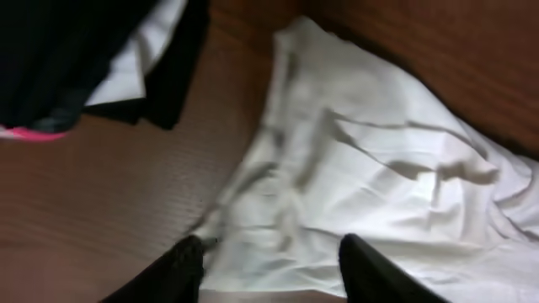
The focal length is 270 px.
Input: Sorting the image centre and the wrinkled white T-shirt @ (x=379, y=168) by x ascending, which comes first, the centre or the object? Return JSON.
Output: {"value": "the centre"}
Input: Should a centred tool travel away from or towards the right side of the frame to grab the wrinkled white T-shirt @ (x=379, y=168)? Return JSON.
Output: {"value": "towards"}
